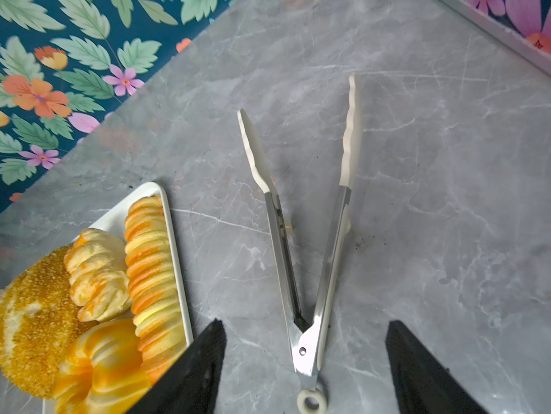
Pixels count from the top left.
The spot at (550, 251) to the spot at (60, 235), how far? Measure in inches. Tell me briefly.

As the crow flies, the spot at (550, 251) to the spot at (60, 235) is 24.4 in.

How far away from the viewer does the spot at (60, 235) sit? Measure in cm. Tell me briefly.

The estimated depth of the spot at (60, 235) from the camera is 43.8 cm.

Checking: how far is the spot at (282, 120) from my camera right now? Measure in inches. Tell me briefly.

Relative to the camera, the spot at (282, 120) sits at a depth of 11.1 in.

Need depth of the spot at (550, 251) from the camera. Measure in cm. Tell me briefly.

From the lens, the spot at (550, 251) is about 13.7 cm away.

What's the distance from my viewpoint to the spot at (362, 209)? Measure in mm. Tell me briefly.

In this image, the depth of the spot at (362, 209) is roughly 207 mm.

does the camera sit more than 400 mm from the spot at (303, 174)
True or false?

False.

